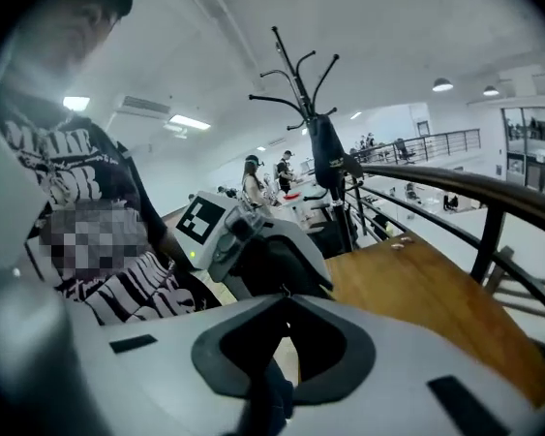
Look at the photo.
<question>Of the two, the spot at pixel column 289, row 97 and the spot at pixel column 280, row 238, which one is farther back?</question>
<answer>the spot at pixel column 289, row 97</answer>
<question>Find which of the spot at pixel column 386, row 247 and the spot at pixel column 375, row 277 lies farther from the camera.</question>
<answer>the spot at pixel column 386, row 247</answer>
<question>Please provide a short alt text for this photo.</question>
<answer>Gripper view of an indoor space with a coat stand and railing</answer>
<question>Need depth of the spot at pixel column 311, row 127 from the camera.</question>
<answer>approx. 50.0cm</answer>
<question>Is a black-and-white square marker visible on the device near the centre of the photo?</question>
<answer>Yes, it is.</answer>
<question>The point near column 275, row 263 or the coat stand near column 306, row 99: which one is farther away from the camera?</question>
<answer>the coat stand</answer>
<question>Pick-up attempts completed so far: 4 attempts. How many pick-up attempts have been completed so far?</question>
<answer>4 attempts</answer>
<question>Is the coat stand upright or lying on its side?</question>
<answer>It is upright.</answer>
